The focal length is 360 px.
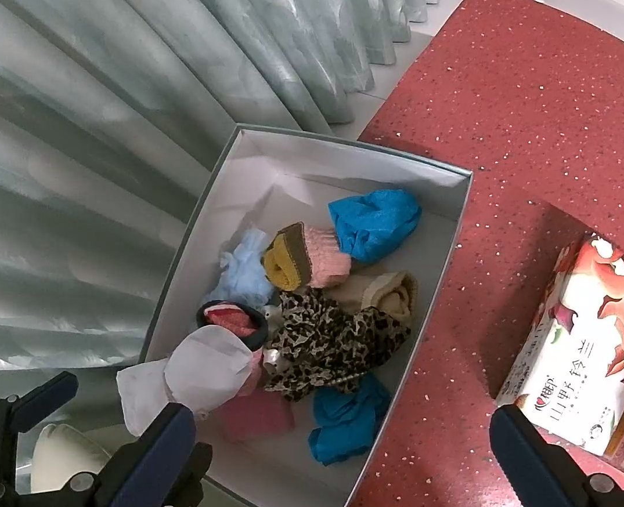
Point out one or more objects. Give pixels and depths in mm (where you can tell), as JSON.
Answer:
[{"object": "white box", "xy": [446, 254]}, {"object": "leopard-print cloth", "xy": [331, 343], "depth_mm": 276}, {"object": "tissue pack", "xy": [587, 347], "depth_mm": 192}, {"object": "white drawstring pouch", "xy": [199, 371], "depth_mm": 238}]

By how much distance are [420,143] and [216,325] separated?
26.5 cm

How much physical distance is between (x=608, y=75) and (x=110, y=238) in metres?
0.816

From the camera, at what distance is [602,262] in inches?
8.01

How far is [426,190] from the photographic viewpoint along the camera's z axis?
0.279 m

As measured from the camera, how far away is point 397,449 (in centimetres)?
27.4

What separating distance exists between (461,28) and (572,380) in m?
0.436

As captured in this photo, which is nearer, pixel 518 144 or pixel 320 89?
pixel 518 144

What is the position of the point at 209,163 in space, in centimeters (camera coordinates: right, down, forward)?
(-21.9, -19.7, 73.1)

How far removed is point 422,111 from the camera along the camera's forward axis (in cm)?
36.0

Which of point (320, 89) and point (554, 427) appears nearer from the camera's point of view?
point (554, 427)

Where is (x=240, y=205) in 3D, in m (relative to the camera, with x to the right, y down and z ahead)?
(-0.070, -0.048, 0.346)

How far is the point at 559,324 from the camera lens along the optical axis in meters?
0.206

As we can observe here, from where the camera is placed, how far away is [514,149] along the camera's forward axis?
0.315 m

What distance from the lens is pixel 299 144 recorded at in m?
0.293

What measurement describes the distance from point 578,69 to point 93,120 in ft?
2.226

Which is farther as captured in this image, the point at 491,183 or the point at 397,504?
the point at 491,183

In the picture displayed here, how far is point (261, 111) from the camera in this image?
710 mm
